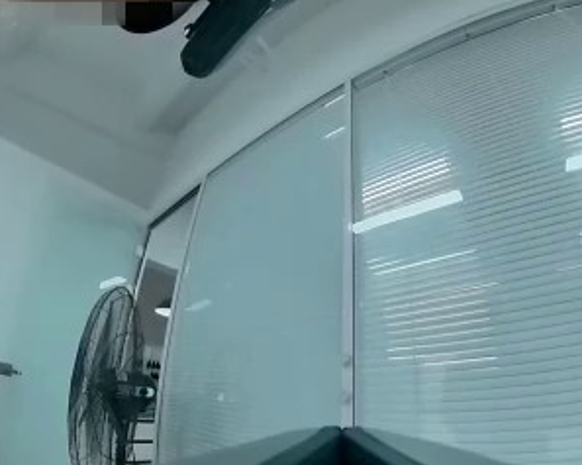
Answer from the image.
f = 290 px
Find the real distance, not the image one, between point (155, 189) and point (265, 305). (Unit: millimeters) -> 1966 mm.
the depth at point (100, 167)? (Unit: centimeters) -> 225.7 cm.
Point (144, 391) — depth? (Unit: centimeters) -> 89.1 cm.
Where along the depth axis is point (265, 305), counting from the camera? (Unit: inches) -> 39.5 in.
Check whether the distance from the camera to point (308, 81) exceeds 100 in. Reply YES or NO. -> NO.
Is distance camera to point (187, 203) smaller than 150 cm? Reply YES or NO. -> NO.
